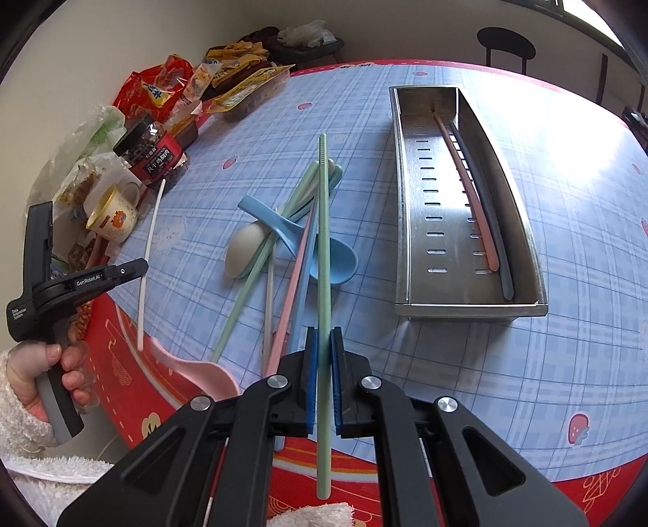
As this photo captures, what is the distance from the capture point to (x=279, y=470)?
0.142 meters

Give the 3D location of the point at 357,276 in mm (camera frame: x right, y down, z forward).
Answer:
(28, 5, 195)

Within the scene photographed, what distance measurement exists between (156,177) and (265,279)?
32.7 centimetres

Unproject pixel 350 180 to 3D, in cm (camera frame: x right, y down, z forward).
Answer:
(2.9, -9.2, 24.4)

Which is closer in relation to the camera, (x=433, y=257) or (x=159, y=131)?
(x=433, y=257)

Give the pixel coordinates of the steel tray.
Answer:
[409,202]

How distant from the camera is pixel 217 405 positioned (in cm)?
7.0

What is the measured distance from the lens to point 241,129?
15.58 inches

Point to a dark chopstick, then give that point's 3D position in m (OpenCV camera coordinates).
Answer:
(490, 214), at (0.142, -0.046, 0.172)

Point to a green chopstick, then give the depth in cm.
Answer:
[322,243], 14.1 cm

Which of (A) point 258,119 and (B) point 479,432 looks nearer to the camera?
(B) point 479,432

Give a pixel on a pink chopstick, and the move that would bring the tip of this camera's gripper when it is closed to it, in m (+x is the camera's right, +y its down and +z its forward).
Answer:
(468, 186), offset (0.135, -0.114, 0.065)

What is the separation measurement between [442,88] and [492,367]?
309mm

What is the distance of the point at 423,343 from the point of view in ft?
0.513

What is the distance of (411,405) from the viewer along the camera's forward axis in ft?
0.218

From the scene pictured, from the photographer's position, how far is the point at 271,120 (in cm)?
36.9

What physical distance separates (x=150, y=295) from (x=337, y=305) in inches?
9.91

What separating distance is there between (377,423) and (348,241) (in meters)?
0.163

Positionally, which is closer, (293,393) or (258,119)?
(293,393)

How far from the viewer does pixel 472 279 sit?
0.162 meters

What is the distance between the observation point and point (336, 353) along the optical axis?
3.91 inches
